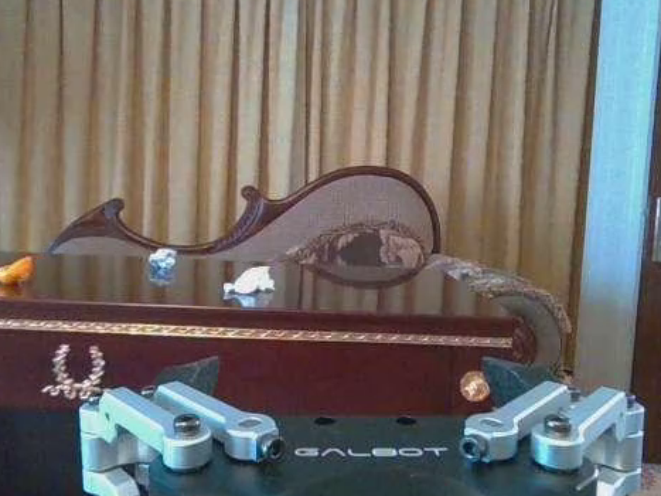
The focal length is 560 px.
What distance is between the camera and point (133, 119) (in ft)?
9.099

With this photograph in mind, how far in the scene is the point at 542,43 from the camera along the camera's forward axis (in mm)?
2895

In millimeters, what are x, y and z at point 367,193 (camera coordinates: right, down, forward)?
(153, -228, 2309)

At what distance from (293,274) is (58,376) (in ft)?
1.375

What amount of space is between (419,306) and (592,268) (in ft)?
6.493

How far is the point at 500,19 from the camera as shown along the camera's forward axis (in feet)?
9.422

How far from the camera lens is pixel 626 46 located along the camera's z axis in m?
2.254

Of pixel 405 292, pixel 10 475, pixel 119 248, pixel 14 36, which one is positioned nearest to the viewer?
pixel 405 292

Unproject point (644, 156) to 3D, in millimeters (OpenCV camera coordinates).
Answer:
(1189, -347, 2091)

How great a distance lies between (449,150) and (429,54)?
511 millimetres

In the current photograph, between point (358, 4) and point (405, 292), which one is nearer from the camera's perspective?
point (405, 292)

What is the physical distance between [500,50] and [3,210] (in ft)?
8.827

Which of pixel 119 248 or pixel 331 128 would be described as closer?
pixel 119 248

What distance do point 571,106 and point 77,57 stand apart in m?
2.558

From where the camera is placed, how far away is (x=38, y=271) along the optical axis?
0.913 meters

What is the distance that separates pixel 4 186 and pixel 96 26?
0.932m

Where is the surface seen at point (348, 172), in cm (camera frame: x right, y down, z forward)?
(7.8, -32.2, 234.9)

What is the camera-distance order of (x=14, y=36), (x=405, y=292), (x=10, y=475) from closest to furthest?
1. (x=405, y=292)
2. (x=10, y=475)
3. (x=14, y=36)

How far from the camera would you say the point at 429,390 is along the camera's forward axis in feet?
2.510

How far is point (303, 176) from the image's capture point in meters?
2.856

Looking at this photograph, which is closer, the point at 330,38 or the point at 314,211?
the point at 314,211

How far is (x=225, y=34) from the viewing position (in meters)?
2.756

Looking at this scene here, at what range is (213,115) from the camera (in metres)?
2.786
